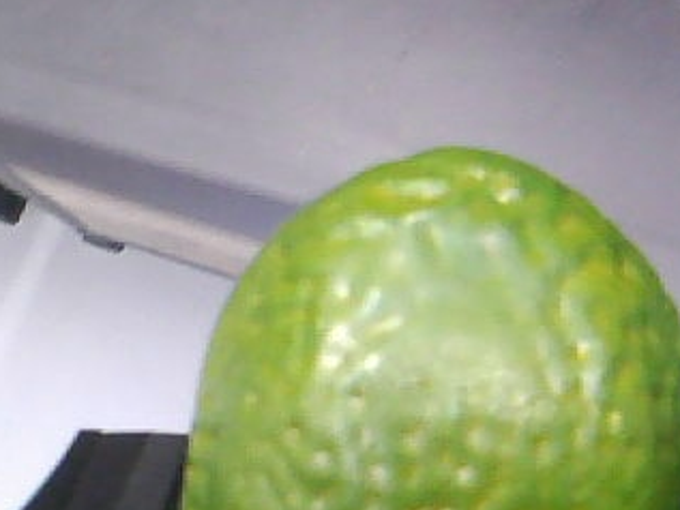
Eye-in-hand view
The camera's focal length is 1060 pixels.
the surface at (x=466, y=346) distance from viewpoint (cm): 10
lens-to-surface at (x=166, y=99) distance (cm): 46
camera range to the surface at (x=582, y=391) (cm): 10
